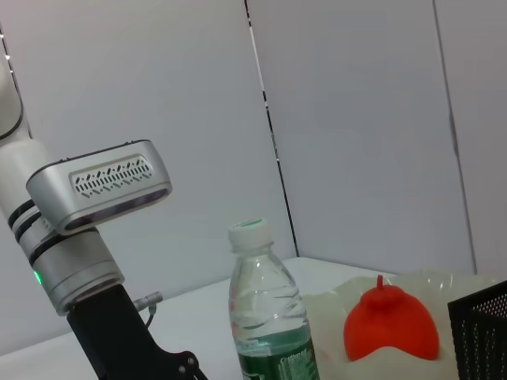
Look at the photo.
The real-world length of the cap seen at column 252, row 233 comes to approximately 3 cm.
